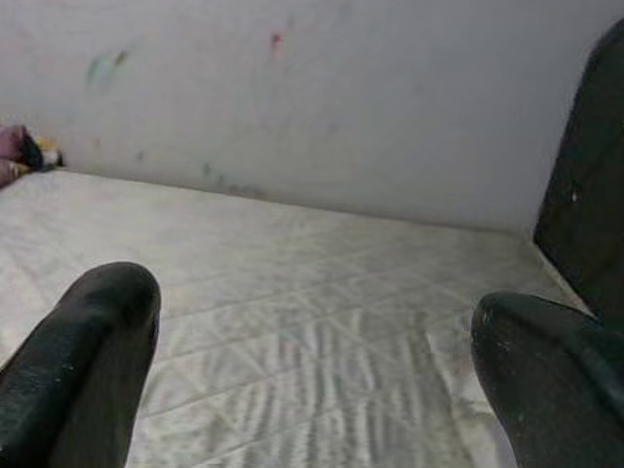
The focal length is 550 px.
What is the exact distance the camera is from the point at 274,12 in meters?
1.297

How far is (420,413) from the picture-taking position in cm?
72.2

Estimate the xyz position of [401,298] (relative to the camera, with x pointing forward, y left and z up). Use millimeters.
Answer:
(1013, -162, -119)

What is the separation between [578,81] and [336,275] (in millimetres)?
719

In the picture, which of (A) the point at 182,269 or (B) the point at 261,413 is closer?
(B) the point at 261,413

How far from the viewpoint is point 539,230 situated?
1351 mm

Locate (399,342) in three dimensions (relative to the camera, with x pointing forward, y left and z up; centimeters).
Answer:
(87.6, -13.9, -17.5)

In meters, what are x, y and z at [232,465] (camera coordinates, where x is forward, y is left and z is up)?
(0.590, 0.089, -0.258)

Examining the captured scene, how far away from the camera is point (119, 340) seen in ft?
0.256

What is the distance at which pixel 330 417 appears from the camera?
2.264ft

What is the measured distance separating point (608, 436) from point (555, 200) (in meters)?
1.332

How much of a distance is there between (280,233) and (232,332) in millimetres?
427

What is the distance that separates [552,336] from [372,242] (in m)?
1.174

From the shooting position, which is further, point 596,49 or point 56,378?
point 596,49

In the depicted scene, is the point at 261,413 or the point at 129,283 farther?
the point at 261,413

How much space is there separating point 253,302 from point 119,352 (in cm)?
86.2

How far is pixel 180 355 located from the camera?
76.4cm

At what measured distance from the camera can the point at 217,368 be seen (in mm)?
747

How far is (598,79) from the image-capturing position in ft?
3.877

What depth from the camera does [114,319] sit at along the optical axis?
0.077 meters

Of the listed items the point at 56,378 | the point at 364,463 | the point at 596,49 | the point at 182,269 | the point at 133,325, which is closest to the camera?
the point at 56,378

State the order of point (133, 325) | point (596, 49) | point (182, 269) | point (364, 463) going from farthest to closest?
point (596, 49), point (182, 269), point (364, 463), point (133, 325)

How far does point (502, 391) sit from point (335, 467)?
1.873ft
